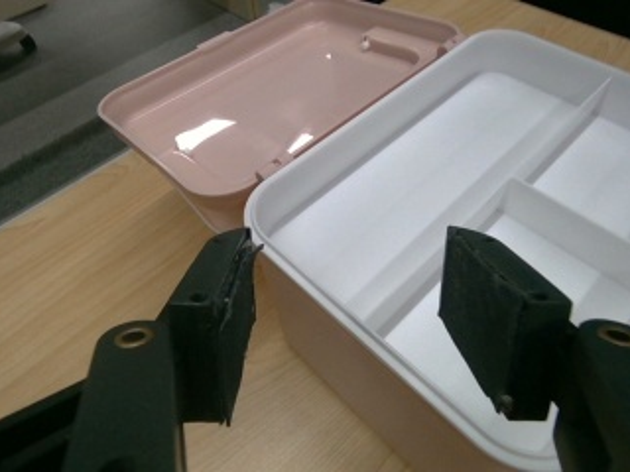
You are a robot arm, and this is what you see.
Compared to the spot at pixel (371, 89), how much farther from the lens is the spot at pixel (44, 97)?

108.4 centimetres

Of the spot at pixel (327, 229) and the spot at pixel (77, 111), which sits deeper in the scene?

The spot at pixel (77, 111)

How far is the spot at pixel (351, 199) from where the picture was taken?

22.5 centimetres

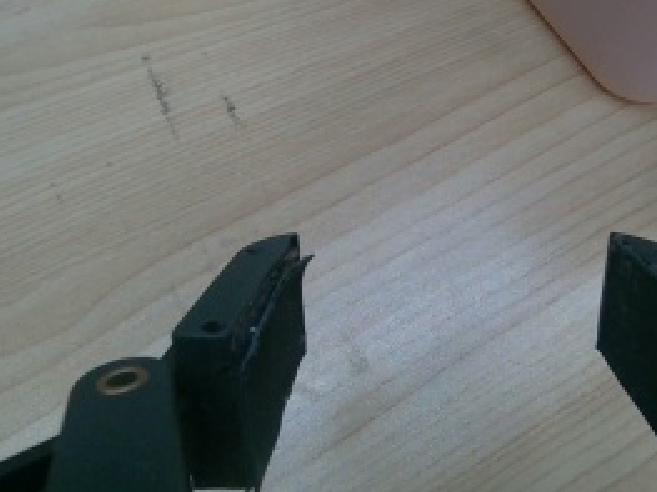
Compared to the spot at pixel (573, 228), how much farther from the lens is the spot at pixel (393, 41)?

3.7 centimetres

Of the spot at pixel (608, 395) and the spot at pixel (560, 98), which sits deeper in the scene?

The spot at pixel (560, 98)

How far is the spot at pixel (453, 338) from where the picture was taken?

15.7 centimetres

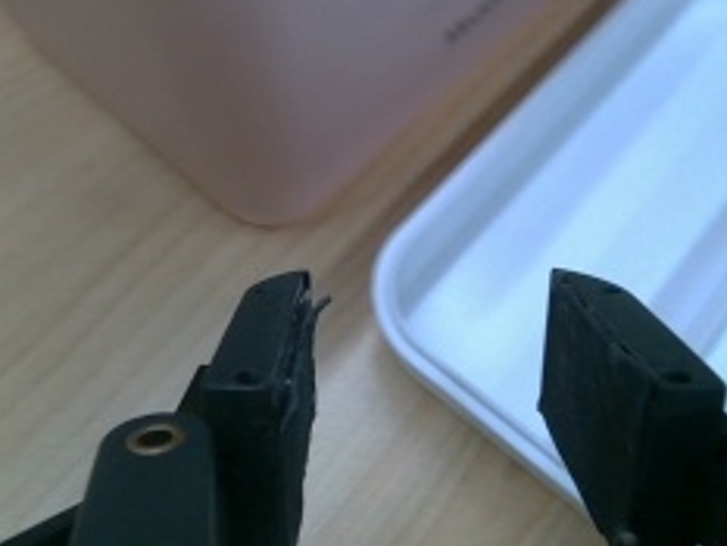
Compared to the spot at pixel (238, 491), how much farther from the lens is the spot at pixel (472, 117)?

16.3 centimetres

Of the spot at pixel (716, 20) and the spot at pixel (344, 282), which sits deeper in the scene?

The spot at pixel (716, 20)

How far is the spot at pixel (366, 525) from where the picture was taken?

17.9 centimetres

